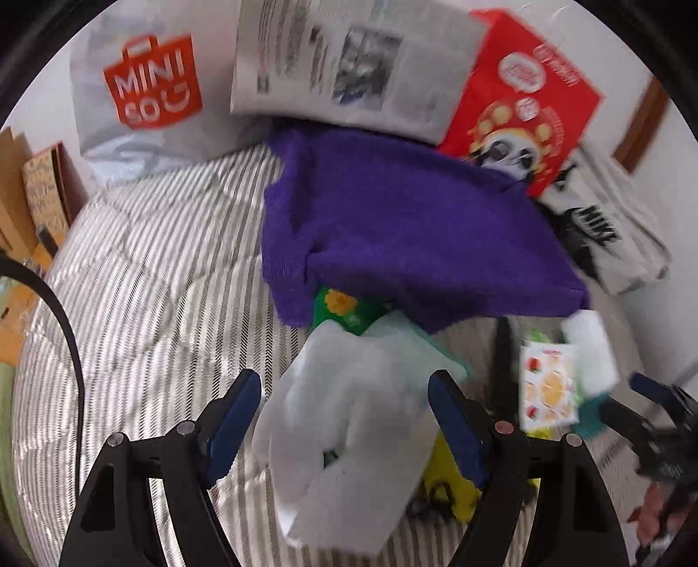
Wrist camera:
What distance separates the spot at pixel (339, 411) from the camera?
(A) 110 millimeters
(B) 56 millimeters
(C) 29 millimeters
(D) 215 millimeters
(A) 110 millimeters
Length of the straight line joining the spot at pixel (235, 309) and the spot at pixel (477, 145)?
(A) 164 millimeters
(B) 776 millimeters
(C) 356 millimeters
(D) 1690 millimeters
(C) 356 millimeters
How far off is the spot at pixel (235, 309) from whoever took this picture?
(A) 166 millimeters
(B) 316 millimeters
(A) 166 millimeters
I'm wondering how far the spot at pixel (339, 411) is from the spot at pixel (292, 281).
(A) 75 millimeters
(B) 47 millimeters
(A) 75 millimeters
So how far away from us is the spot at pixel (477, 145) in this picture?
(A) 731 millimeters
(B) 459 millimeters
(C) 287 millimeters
(C) 287 millimeters
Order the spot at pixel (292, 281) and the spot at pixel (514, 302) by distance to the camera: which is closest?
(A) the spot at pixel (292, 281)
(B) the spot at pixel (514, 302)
(A) the spot at pixel (292, 281)
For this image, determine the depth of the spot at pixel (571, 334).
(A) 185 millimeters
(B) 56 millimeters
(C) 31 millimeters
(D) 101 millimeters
(A) 185 millimeters
